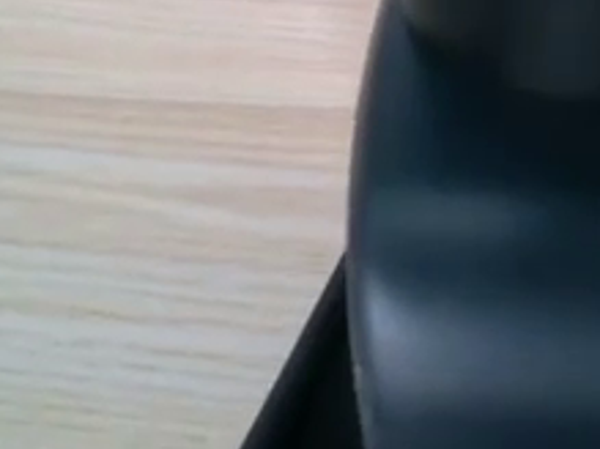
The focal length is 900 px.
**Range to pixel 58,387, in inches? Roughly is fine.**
Around 8 in

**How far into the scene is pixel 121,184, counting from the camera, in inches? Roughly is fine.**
Around 11 in

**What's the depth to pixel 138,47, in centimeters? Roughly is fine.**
Around 33 cm

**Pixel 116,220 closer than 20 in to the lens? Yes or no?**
Yes

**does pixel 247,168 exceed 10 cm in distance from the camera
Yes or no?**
Yes

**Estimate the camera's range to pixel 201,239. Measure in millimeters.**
Around 244 mm

